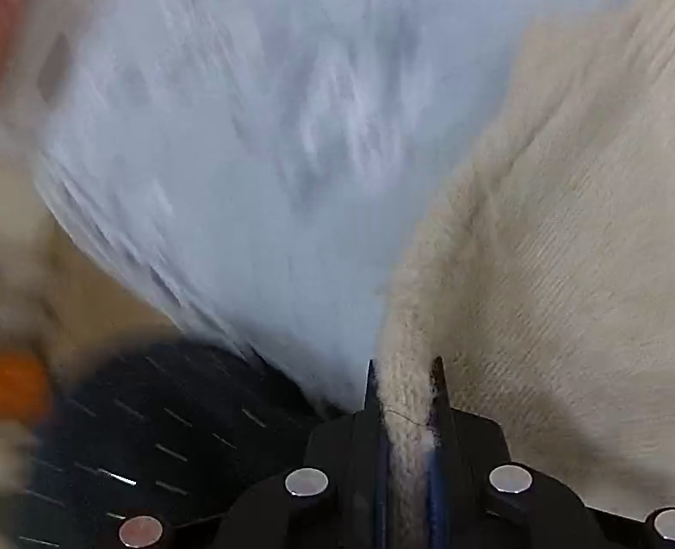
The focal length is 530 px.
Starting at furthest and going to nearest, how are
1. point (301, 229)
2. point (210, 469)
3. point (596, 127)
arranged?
1. point (301, 229)
2. point (210, 469)
3. point (596, 127)

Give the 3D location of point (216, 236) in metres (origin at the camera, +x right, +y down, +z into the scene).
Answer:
(-0.061, -0.019, 0.265)

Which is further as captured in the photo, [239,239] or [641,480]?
[239,239]

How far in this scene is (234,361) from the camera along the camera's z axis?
0.25m

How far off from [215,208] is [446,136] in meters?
0.13

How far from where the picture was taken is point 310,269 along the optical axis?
22.4cm

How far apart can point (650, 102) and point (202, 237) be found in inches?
8.49

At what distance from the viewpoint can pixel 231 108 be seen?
10.89 inches

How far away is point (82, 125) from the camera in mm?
404

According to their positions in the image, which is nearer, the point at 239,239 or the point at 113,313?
the point at 239,239

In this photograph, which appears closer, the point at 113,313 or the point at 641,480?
the point at 641,480

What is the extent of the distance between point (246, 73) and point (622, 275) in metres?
0.22

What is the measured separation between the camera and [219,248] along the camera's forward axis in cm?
26.2

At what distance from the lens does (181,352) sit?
246 mm

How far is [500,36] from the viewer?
0.19m

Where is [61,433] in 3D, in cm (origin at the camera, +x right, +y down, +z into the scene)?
(-11.9, 6.8, 19.9)

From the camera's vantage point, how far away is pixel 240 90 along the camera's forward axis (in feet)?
0.90

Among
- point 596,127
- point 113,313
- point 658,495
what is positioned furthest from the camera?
point 113,313

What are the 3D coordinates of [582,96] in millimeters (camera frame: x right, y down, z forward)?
(79, -58, 155)

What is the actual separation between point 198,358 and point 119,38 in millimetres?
305

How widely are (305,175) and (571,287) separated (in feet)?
0.42

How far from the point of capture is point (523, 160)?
0.16 m

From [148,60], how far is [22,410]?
1.12 m
